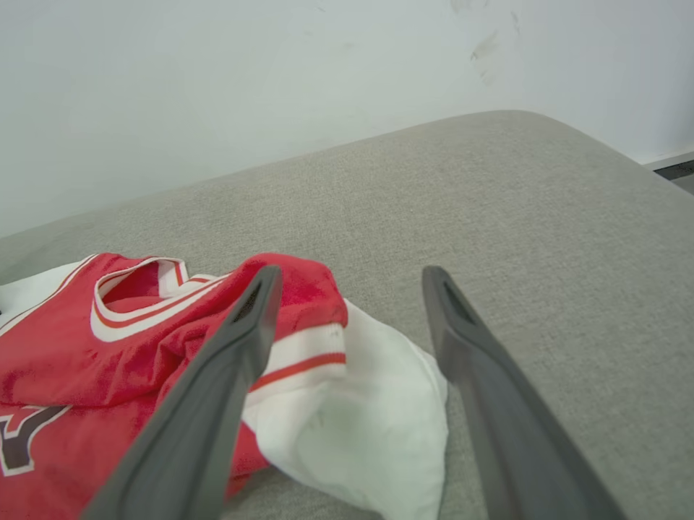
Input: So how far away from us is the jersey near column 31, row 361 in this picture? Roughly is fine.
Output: The depth is 0.18 metres.
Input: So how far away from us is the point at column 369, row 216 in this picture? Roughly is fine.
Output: The depth is 0.28 metres.
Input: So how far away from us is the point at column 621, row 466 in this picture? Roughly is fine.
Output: The depth is 0.14 metres.
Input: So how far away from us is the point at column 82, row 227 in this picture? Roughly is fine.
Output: The depth is 0.37 metres.
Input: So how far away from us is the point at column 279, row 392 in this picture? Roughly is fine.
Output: The depth is 0.12 metres.
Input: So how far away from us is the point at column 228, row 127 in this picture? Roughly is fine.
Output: The depth is 0.55 metres.
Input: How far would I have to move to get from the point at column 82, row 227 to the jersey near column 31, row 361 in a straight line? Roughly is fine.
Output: Just about 0.24 metres.
